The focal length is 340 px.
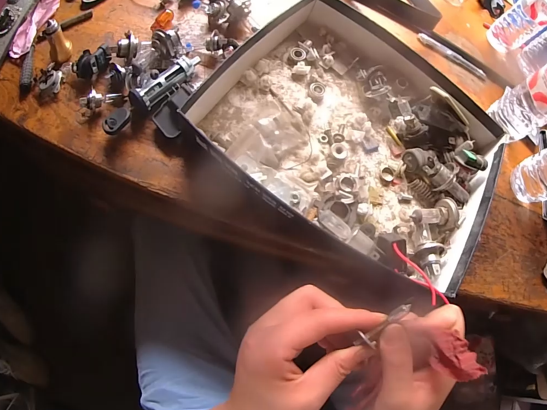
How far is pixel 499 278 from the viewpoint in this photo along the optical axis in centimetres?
35.6

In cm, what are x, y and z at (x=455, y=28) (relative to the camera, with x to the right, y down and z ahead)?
(29.9, -31.9, 47.4)

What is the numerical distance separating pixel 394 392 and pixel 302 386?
66 mm

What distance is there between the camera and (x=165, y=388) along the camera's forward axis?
0.449 meters

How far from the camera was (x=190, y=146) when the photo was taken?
34.0cm

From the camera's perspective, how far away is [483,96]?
44.8cm

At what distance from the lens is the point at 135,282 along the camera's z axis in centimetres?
53.4

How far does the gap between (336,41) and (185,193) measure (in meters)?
0.262

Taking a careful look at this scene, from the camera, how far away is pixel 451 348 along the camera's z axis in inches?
7.32

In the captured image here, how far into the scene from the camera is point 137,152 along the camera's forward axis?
1.084ft

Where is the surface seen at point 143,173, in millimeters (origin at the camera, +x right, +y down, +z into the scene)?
(-136, -30, 328)

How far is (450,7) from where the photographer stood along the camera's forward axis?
1.599 ft

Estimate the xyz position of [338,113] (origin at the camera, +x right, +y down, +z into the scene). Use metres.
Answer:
(0.073, -0.108, 0.380)

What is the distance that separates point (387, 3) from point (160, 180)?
409mm

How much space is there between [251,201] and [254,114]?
0.097 metres

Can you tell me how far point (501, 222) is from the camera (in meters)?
0.382
